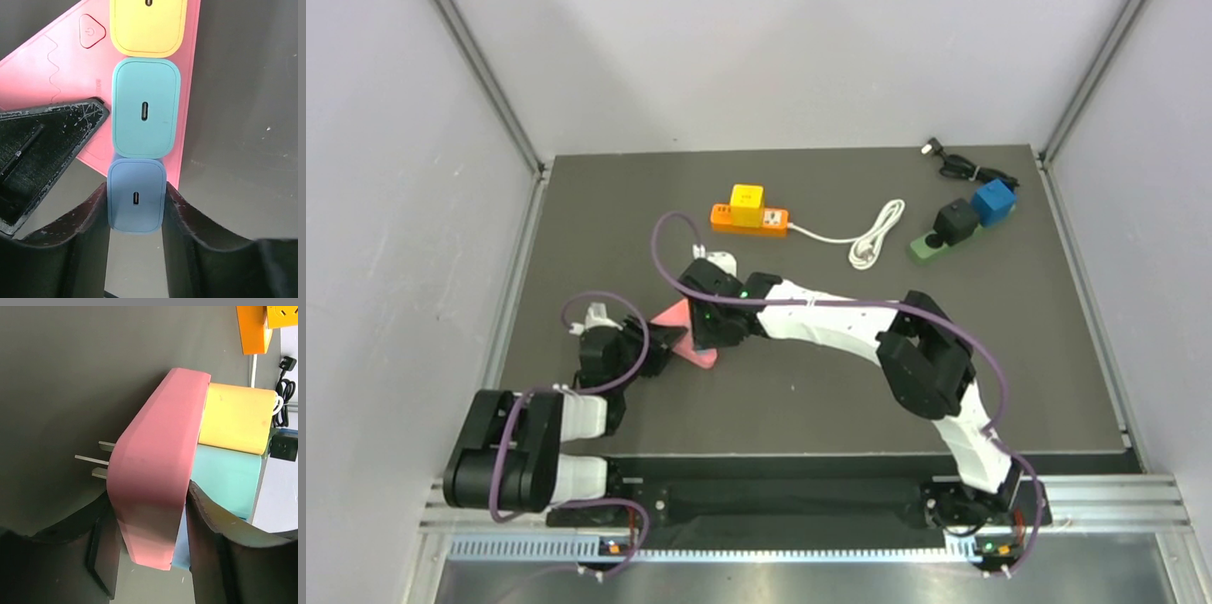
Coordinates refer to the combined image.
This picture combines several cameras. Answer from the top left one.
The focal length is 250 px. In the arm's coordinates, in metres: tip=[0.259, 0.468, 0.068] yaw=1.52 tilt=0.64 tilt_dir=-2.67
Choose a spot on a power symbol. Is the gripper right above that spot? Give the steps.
Power symbol: at (91, 32)
Going straight down, the gripper lands at: (136, 186)
Offset right in the image ≈ -0.025 m
Offset up in the image ≈ 0.085 m
Image right, in the arm's axes = (cos(yaw), sin(yaw)) = (cos(1.52), sin(1.52)) = (0.051, 0.999)
Image up, in the arm's axes = (-sin(yaw), cos(yaw)) = (-0.999, 0.051)
Move = offset right × image right + offset up × image up = -0.025 × (0.051, 0.999) + 0.085 × (-0.999, 0.051) = (-0.086, -0.021) m
New position = tip + move = (0.259, 0.468) + (-0.086, -0.021) = (0.173, 0.447) m
Length of the move = √((-0.086)² + (-0.021)²) = 0.089 m
Lined up (within 0.02 m)? 0.089 ≥ 0.02, so no
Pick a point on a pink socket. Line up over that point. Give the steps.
Pink socket: at (41, 67)
Going straight down, the gripper lands at: (136, 186)
Offset right in the image ≈ -0.052 m
Offset up in the image ≈ 0.066 m
Image right, in the arm's axes = (cos(yaw), sin(yaw)) = (cos(1.52), sin(1.52)) = (0.051, 0.999)
Image up, in the arm's axes = (-sin(yaw), cos(yaw)) = (-0.999, 0.051)
Move = offset right × image right + offset up × image up = -0.052 × (0.051, 0.999) + 0.066 × (-0.999, 0.051) = (-0.069, -0.049) m
New position = tip + move = (0.259, 0.468) + (-0.069, -0.049) = (0.190, 0.419) m
Length of the move = √((-0.069)² + (-0.049)²) = 0.085 m
Already lined up (within 0.02 m)? 0.085 ≥ 0.02, so no
